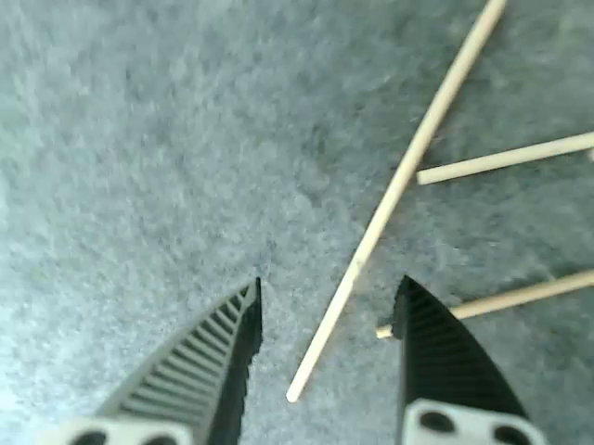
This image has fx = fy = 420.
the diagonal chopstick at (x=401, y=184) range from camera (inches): 7
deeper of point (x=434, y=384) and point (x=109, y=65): point (x=109, y=65)
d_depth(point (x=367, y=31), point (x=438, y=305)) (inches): 2
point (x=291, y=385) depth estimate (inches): 8
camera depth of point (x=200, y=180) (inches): 7
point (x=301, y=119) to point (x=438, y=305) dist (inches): 4
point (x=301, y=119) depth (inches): 7
